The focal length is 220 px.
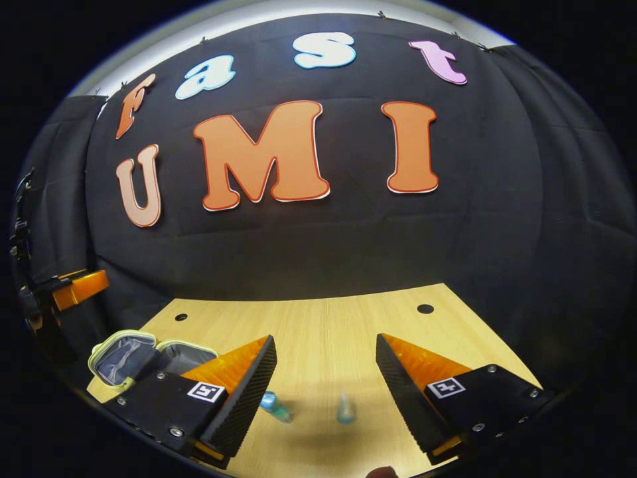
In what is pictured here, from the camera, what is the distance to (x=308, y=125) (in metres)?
0.456

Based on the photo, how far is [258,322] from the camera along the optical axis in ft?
1.948

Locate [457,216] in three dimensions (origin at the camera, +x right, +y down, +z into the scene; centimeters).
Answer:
(42.5, -8.3, 55.2)

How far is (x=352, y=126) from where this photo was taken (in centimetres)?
45.8

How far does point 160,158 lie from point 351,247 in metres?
0.671

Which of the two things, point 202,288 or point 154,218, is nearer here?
point 154,218

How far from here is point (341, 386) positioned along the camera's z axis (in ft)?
1.114

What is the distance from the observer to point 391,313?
0.566 m

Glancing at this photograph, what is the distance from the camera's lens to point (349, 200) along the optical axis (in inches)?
21.40

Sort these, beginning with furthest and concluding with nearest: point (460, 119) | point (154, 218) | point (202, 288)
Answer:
point (202, 288) → point (154, 218) → point (460, 119)

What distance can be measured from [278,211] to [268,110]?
0.311 m

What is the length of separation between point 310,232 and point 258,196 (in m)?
0.178

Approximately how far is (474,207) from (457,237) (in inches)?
4.92

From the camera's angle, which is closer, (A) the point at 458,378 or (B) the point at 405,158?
(A) the point at 458,378

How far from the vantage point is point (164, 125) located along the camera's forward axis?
1.428ft

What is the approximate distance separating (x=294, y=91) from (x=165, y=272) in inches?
31.63

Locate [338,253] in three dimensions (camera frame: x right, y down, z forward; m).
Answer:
(0.058, 0.046, 0.612)

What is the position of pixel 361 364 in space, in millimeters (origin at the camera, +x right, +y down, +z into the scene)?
(96, 318, 396)

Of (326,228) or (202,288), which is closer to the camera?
(326,228)

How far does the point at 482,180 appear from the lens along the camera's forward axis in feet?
1.633

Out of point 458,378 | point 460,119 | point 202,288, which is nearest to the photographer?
point 458,378

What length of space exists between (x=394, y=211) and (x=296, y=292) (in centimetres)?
41.6

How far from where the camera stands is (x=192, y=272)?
2.130ft
